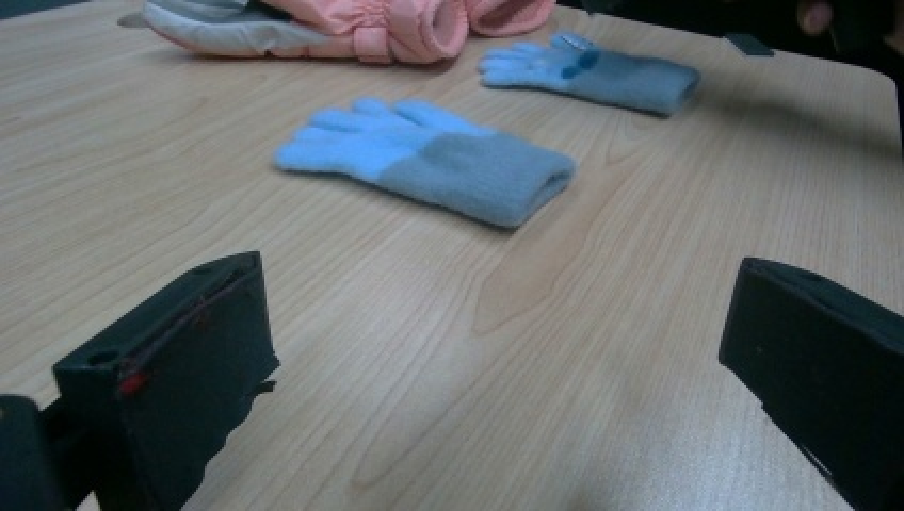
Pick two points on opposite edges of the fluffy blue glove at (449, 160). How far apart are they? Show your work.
Real size: about 12.8 cm
Opposite edges: (310, 124), (559, 190)
Size in pixels = sqrt((559 - 310)^2 + (190 - 124)^2) = 258 px
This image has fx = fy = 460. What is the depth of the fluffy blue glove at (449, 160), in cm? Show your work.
Distance = focal length * real size / size in pixels = 460 * 12.8 / 258 = 22.8 cm
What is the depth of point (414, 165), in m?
0.203
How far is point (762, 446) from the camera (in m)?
0.127
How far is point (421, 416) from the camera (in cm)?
13.1
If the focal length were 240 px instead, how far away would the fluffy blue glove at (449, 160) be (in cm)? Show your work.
Distance = focal length * real size / size in pixels = 240 * 12.8 / 258 = 11.9 cm
